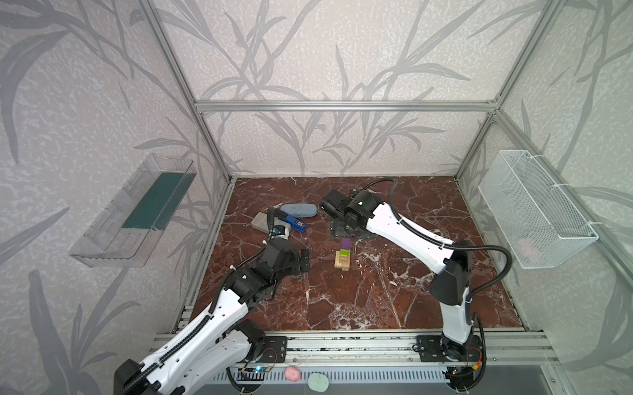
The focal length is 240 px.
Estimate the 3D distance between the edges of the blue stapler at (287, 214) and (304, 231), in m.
0.103
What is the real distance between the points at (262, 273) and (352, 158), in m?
0.782
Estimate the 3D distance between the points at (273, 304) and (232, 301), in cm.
38.3
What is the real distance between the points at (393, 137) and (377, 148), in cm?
9.1
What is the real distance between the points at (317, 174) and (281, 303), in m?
0.661
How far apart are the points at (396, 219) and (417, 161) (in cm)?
78.9
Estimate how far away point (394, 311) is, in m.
0.829
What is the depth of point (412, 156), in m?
1.204
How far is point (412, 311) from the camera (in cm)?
83.2
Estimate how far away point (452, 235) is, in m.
1.026
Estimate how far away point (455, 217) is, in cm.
108.3
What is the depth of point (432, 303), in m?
0.849
